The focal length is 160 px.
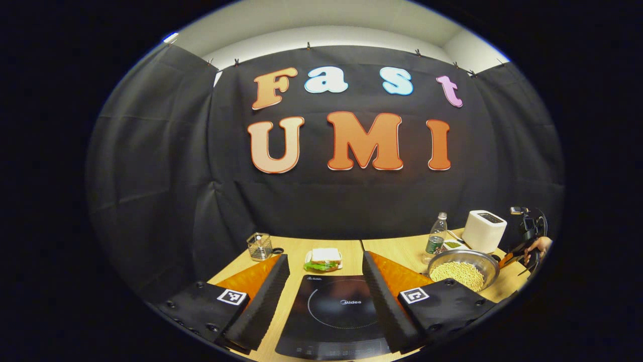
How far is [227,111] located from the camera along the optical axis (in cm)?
78.7

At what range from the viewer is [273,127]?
0.75 meters

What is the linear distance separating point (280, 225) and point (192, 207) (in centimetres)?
49.2

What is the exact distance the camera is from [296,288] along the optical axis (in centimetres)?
36.7

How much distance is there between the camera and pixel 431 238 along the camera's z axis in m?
0.43

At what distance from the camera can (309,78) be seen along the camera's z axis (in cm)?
70.3

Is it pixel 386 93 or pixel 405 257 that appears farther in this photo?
pixel 386 93

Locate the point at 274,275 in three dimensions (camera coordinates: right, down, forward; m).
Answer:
(-0.036, 0.083, 0.101)

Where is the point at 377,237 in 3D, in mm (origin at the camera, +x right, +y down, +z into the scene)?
(294, 332, 753)

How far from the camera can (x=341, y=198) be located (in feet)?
2.42

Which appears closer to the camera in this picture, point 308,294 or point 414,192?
point 308,294

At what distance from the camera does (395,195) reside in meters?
0.70

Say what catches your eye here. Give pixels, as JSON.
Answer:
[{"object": "induction cooktop", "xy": [336, 313]}]

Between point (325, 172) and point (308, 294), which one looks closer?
point (308, 294)

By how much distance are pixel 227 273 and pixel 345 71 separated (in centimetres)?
116.0

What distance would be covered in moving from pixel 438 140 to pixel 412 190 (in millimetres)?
316

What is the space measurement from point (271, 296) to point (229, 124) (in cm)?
101.0

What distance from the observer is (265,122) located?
2.475 feet
